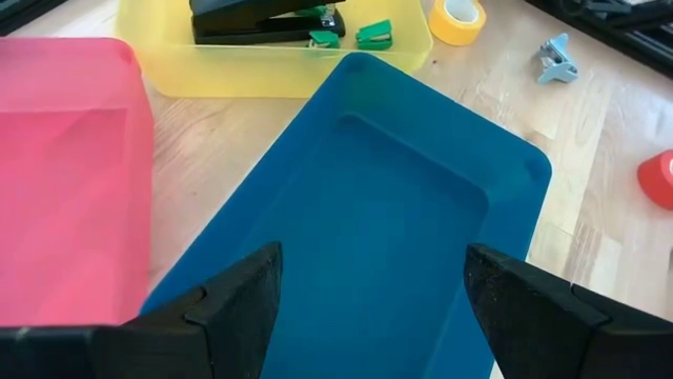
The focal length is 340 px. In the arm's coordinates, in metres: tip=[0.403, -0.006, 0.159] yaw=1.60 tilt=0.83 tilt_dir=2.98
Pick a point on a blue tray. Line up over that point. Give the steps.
Blue tray: pixel (400, 211)
Going straight down, the gripper lands at: (308, 314)
Error right in the image: about 0.076 m
Error up in the image: about 0.087 m
Image right, in the arm's axes = (cos(yaw), sin(yaw)) = (cos(1.60), sin(1.60)) = (-0.029, 1.000)
Image up, in the arm's axes = (-sin(yaw), cos(yaw)) = (-1.000, -0.029)
Move = error right * image right + error up * image up = 0.076 * (-0.029, 1.000) + 0.087 * (-1.000, -0.029) = (-0.089, 0.073) m
Goal = tip + move = (0.403, -0.006) + (-0.089, 0.073) = (0.314, 0.067) m
Length of the move = sqrt((-0.089)^2 + 0.073^2) = 0.115 m
Lined up to begin with (within 0.02 m)? 0.115 >= 0.02, so no
